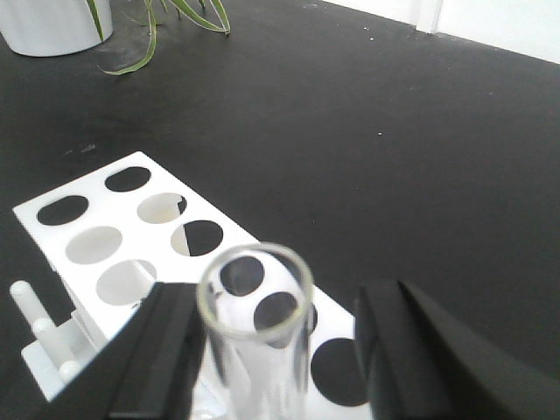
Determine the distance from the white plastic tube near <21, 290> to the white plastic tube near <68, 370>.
4.4 centimetres
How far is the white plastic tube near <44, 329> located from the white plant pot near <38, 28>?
48.9 centimetres
